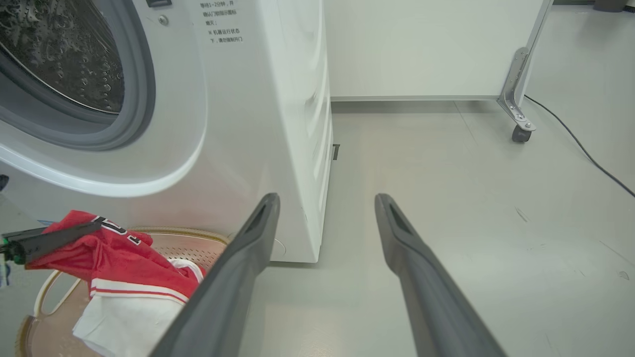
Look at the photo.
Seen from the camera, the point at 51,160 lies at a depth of 36.1 centimeters.
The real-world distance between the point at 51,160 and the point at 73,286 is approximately 20.8 centimeters.
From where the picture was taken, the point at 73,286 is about 38.3 centimeters away.
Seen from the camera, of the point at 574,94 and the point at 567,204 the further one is the point at 574,94.
